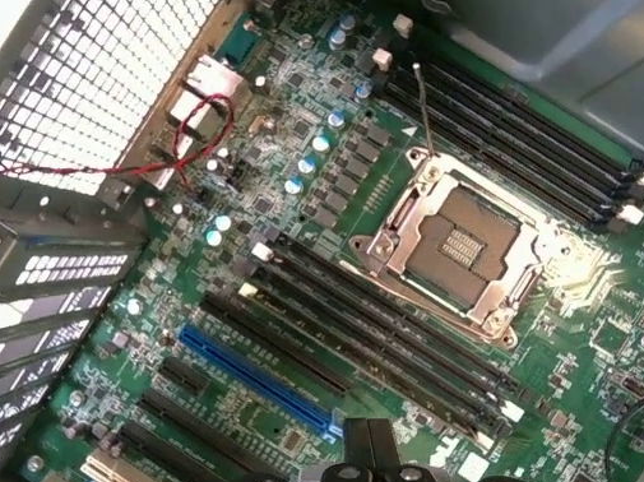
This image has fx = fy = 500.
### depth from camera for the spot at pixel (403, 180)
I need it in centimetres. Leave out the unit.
26.8

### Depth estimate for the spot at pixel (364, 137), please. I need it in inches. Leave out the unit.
10.6

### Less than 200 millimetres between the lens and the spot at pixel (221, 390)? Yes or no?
No

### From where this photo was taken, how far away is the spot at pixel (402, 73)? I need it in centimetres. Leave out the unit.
26.8

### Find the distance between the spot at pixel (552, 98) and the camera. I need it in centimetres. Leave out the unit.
26.3

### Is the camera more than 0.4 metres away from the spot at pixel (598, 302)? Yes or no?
No

